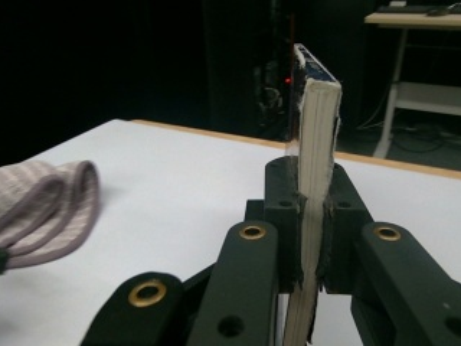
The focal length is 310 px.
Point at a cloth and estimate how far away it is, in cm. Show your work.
Location: (35, 198)
Endpoints: (35, 160), (35, 264)
Apparent span = 264 − 160 = 104 px
True span ≈ 11.3 cm
Distance = focal length × true span ÷ apparent span = 310 × 11.3 ÷ 104 = 33.7 cm
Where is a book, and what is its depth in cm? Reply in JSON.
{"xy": [316, 180], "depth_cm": 8.1}
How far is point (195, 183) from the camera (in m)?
0.431
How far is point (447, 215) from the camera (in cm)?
35.6
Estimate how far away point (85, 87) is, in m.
1.146
